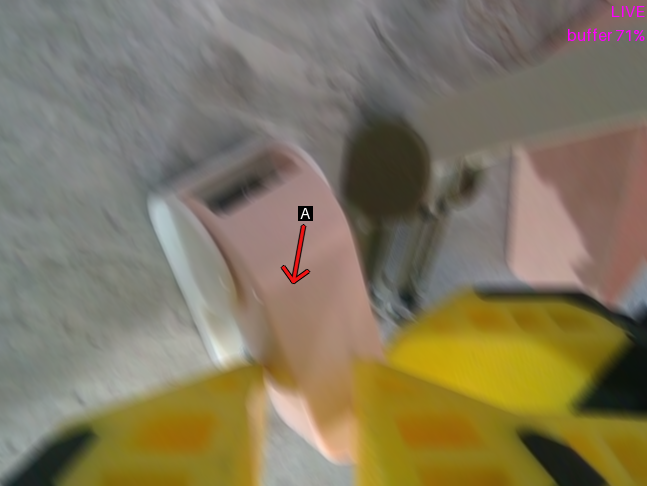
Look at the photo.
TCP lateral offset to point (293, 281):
Left: 0.2 cm.
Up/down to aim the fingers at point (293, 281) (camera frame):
Up.
